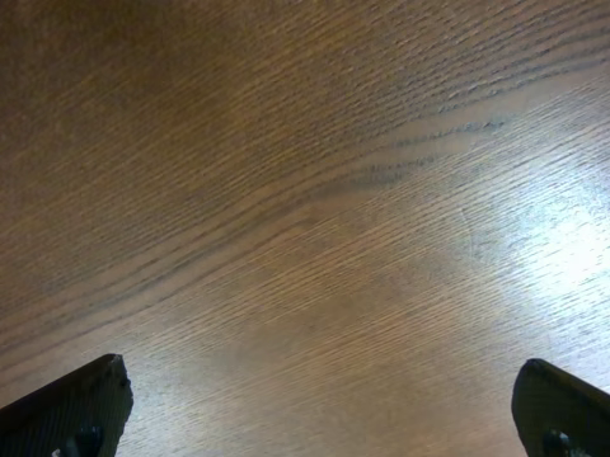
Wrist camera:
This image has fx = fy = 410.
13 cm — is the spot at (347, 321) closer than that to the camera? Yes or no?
No.
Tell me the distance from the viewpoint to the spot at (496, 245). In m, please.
0.207 m.
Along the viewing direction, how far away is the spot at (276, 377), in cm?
24.4 cm.
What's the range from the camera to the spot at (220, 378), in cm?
24.6 cm.
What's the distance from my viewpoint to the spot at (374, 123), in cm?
18.4 cm.
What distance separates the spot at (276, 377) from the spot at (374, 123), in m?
0.156 m.
